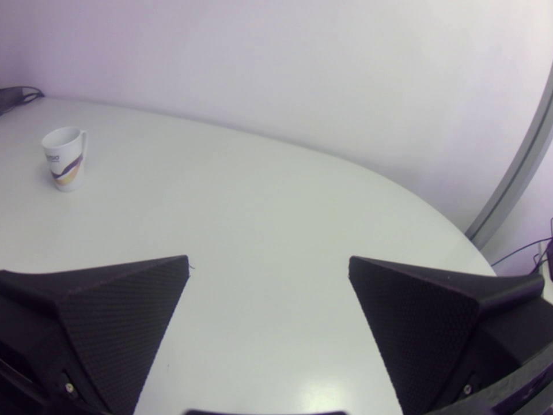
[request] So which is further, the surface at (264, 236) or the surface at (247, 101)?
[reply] surface at (247, 101)
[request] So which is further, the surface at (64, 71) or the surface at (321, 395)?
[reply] surface at (64, 71)
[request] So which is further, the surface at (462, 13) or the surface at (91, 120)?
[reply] surface at (91, 120)
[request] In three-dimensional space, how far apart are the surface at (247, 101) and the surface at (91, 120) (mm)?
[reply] 470
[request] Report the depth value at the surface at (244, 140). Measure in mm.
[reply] 665
